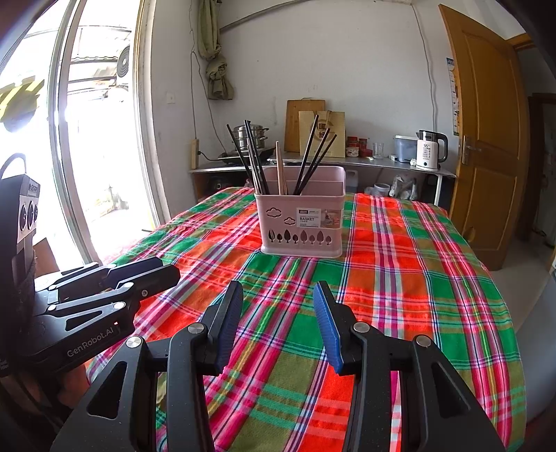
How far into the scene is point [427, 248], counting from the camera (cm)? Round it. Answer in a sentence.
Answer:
Measured from the camera, point [427, 248] is 35 cm away.
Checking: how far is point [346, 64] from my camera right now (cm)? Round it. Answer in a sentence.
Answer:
Point [346, 64] is at a depth of 120 cm.
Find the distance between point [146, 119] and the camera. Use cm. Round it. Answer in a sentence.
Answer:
From where the picture was taken, point [146, 119] is about 111 cm away.
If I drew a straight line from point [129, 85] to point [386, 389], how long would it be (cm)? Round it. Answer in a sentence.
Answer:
Point [386, 389] lies at a distance from point [129, 85] of about 179 cm.
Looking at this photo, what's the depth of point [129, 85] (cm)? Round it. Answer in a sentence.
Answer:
Along the camera's viewing axis, point [129, 85] is 97 cm out.
